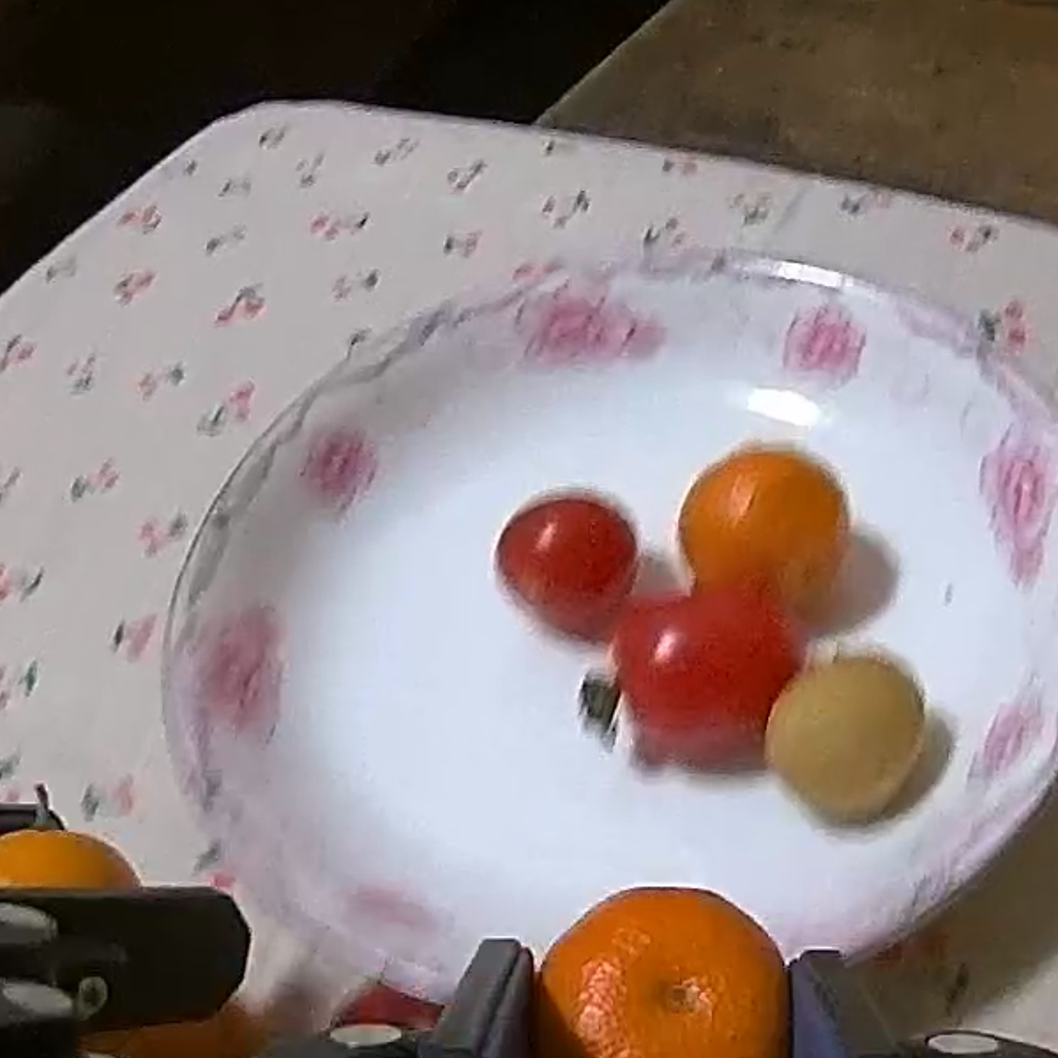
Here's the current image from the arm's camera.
Question: To shift a digital zoom from framing the orange fruit seen at (665, 995) to framing the small pale fruit seen at (852, 716), which horizontal direction must the view pan in the image, left or right?
Answer: right

Question: Which way in the image should the orange fruit seen at (665, 995) be dragged so it ends up nearer the small pale fruit seen at (852, 716), right or left?
Answer: right

